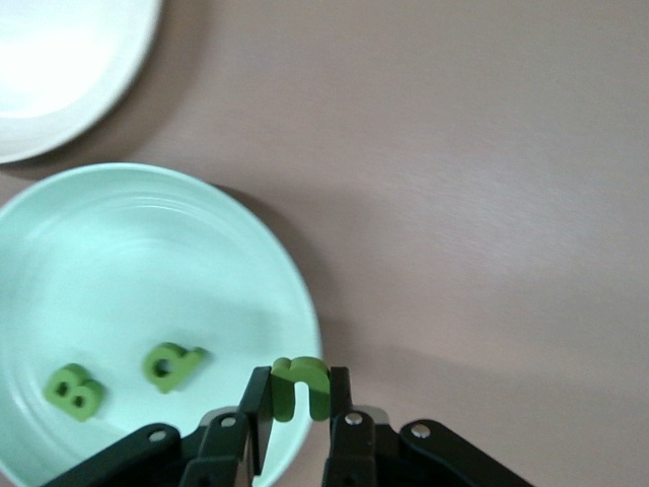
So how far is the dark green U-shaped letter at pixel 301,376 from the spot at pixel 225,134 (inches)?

5.4 inches or so.

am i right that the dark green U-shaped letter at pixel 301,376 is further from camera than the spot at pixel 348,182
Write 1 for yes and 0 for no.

0

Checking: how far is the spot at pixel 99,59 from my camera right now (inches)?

I'd say 8.0 inches.

